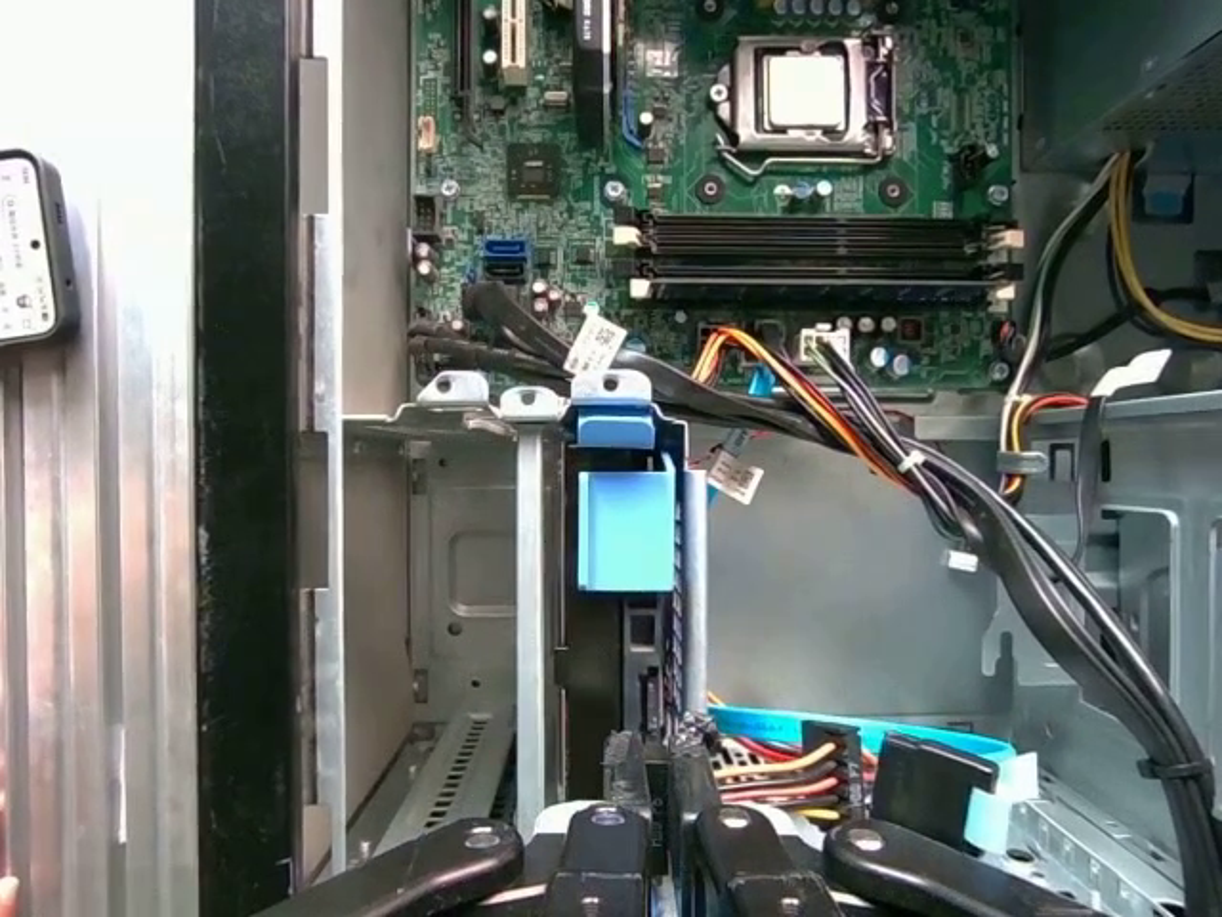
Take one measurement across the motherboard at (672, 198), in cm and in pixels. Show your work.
Physical span ≈ 24.1 cm
Edges: (413, 198), (1009, 198)
Span in the image = 1009 − 413 = 596 px
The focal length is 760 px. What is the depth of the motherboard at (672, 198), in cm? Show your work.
Depth = focal length × physical span ÷ span in the image = 760 × 24.1 ÷ 596 = 30.7 cm
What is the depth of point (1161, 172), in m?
0.319
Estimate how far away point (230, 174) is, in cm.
14.6
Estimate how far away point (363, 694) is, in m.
0.243
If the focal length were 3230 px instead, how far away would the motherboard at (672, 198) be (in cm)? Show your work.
Depth = focal length × physical span ÷ span in the image = 3230 × 24.1 ÷ 596 = 130.6 cm
